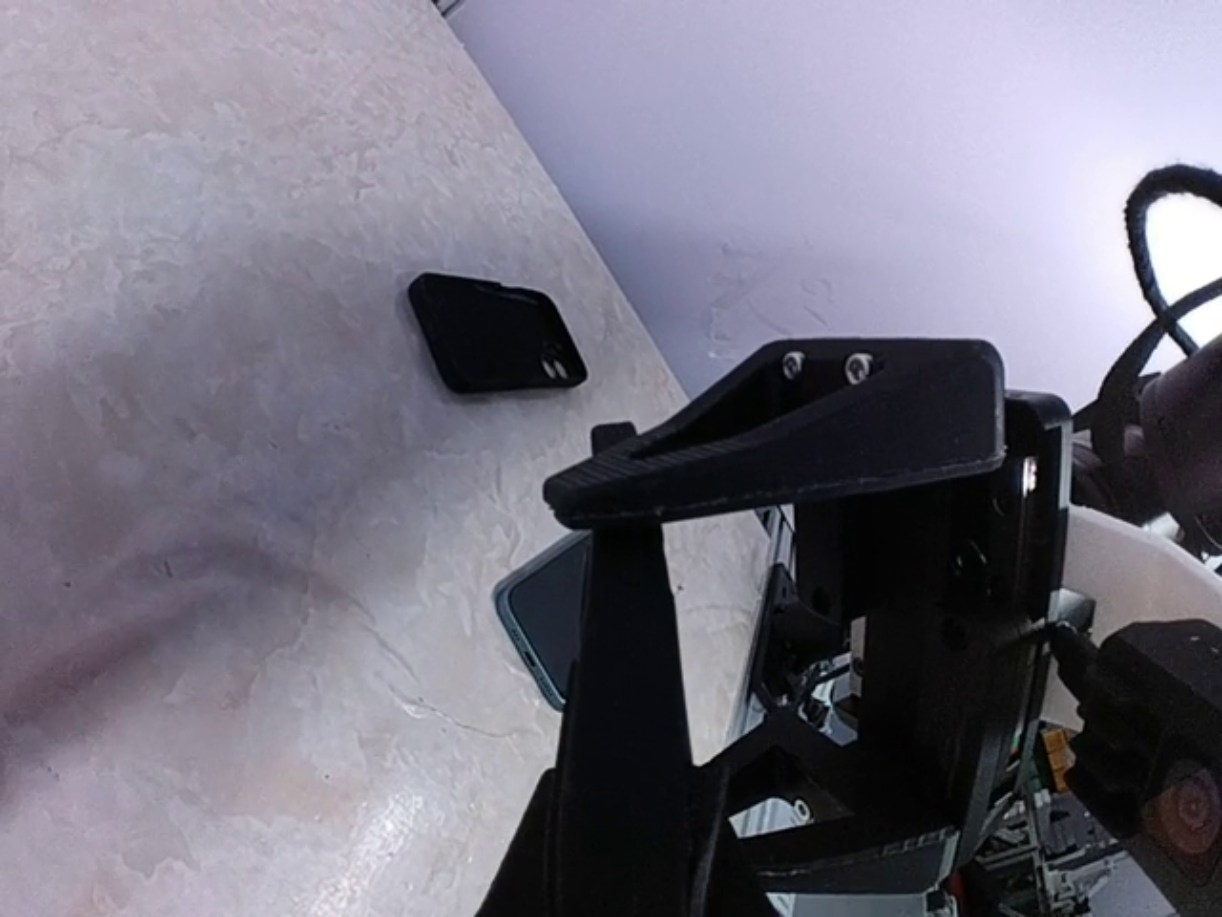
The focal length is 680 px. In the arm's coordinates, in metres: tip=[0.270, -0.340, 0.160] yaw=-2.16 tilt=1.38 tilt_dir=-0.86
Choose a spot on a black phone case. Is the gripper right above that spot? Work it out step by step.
Black phone case: at (499, 339)
Spot straight below the gripper: (223, 846)
Gap right in the picture: about 0.066 m
Gap up in the picture: about 0.318 m
Picture right, in the arm's axes = (cos(yaw), sin(yaw)) = (cos(-2.16), sin(-2.16)) = (-0.556, -0.831)
Picture up, in the arm's axes = (-sin(yaw), cos(yaw)) = (0.831, -0.556)
Move = gap right * picture right + gap up * picture up = 0.066 * (-0.556, -0.831) + 0.318 * (0.831, -0.556) = (0.228, -0.232) m
New position = tip + move = (0.270, -0.340) + (0.228, -0.232) = (0.498, -0.572) m
Distance to move = sqrt(0.228^2 + (-0.232)^2) = 0.325 m
Lined up (within 0.02 m)? 0.325 >= 0.02, so no
